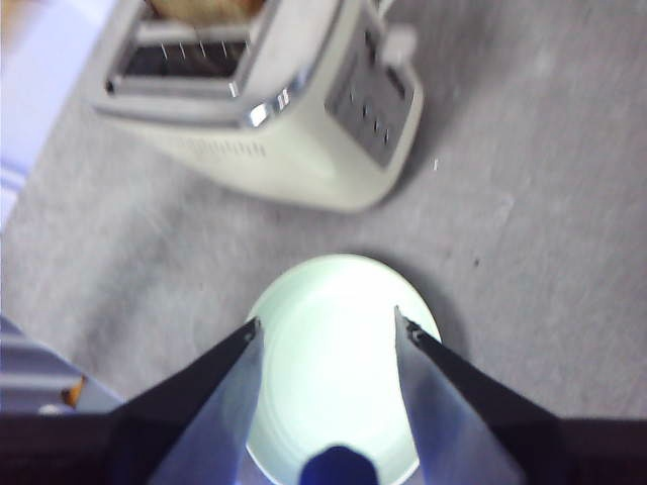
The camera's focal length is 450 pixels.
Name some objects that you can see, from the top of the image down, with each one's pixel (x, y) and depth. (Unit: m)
1. cream toaster: [314, 103], 0.299 m
2. light green plate: [330, 378], 0.401 m

